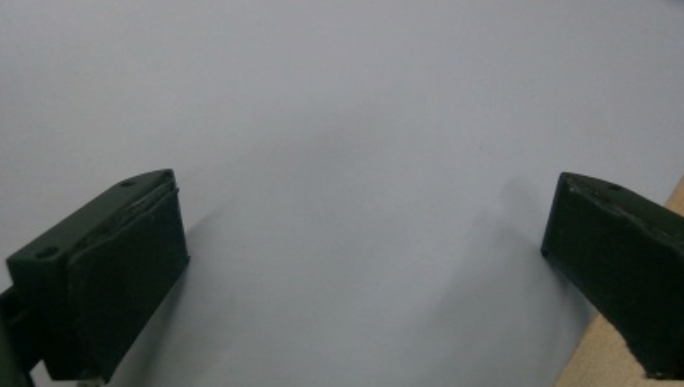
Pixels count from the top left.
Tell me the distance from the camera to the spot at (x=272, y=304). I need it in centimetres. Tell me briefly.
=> About 11.3 centimeters from the camera.
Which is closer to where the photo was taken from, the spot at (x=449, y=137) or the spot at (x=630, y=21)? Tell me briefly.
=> I'd say the spot at (x=449, y=137).
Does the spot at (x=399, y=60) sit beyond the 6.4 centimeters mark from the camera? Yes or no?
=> yes
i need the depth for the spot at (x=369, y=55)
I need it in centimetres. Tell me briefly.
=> Roughly 16.1 centimeters.
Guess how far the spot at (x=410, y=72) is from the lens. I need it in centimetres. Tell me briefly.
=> The spot at (x=410, y=72) sits about 15.8 centimeters away.
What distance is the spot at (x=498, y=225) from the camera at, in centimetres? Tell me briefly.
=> 12.7 centimeters or so.
